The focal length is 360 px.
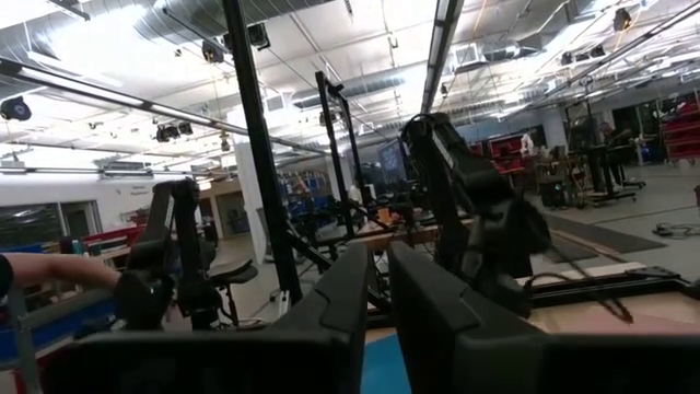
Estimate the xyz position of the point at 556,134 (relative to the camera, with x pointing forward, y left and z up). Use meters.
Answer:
(5.514, -3.224, 0.956)

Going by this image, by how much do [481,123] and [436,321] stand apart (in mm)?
5947

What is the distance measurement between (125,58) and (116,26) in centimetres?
54.5

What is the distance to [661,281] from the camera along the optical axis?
0.638 metres

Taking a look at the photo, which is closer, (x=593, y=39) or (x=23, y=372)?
(x=23, y=372)

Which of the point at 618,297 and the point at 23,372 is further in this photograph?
the point at 23,372

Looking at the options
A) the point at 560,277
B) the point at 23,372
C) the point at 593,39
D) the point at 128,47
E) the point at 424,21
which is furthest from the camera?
the point at 593,39

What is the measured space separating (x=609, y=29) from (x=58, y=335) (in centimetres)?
709.7

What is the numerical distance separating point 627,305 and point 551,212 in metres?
4.802

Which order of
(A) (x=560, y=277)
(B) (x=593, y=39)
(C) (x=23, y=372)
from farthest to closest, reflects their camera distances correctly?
(B) (x=593, y=39)
(C) (x=23, y=372)
(A) (x=560, y=277)

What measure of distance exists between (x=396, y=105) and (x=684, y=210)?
3586 millimetres

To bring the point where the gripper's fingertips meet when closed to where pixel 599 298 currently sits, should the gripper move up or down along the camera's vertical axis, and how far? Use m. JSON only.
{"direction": "down", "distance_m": 0.173}

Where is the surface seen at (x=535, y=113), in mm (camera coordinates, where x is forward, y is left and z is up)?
(5539, -2911, 1285)

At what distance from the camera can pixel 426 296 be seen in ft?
0.243

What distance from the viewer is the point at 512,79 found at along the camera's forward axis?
5.519m

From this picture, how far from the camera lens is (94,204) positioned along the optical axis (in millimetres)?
5113

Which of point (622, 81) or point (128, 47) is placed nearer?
point (128, 47)

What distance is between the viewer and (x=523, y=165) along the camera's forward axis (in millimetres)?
5396

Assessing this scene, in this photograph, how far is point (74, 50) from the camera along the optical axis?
296.2 cm

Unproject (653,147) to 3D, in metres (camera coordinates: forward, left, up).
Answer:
(5.211, -4.498, 0.712)

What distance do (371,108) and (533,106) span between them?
2.548 metres

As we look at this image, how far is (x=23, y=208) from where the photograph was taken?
462.5cm

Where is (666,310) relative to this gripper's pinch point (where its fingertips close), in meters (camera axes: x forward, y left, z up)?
(0.460, -0.502, -0.167)

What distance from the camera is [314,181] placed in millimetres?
5262

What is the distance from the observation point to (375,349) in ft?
2.129

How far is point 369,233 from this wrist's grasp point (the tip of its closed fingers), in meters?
2.148

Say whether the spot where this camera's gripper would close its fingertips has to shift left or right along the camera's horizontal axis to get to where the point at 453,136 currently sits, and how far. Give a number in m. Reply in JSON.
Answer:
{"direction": "right", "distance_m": 0.175}
